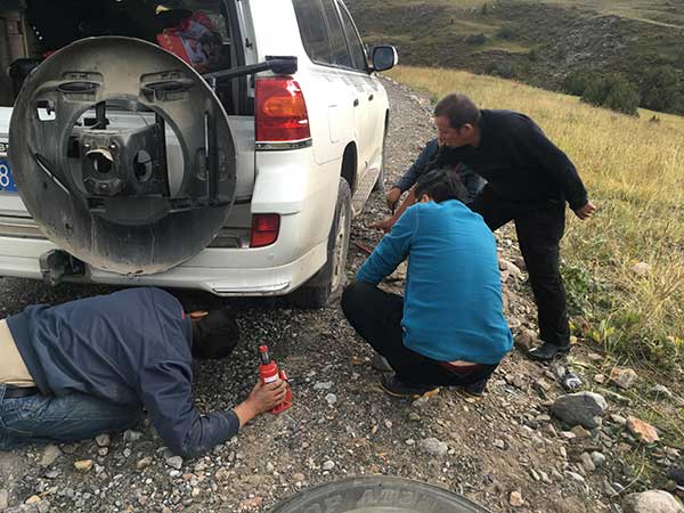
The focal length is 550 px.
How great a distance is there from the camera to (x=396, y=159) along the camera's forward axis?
28.3 ft

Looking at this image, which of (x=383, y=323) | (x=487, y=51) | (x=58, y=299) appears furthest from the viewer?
(x=487, y=51)

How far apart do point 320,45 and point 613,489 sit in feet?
9.10

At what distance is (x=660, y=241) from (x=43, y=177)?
5.45 metres

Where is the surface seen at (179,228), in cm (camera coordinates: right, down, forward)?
(-73, -13, 248)

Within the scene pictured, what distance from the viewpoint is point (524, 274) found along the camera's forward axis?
4.71 meters

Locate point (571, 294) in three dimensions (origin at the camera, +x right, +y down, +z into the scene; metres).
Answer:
(1.74, 0.29, 4.16)

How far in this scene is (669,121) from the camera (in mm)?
27344

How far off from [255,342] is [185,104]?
1.45m

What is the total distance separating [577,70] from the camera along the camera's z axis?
52.3m

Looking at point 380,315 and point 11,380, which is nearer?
point 11,380

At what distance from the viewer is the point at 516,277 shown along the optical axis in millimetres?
4535

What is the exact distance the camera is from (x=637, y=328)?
3.69 meters

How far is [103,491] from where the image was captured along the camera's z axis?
217 cm

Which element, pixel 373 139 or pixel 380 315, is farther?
pixel 373 139

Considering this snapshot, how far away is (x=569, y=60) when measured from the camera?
57656mm

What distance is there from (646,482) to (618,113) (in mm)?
28049

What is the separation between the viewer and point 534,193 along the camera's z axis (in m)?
3.22

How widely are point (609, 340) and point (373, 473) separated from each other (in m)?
2.11

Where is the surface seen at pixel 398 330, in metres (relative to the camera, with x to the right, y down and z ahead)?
(0.27, 0.36, 2.67)

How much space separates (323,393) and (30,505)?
131cm

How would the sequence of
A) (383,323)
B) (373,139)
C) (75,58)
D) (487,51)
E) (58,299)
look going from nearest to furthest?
(75,58) → (383,323) → (58,299) → (373,139) → (487,51)
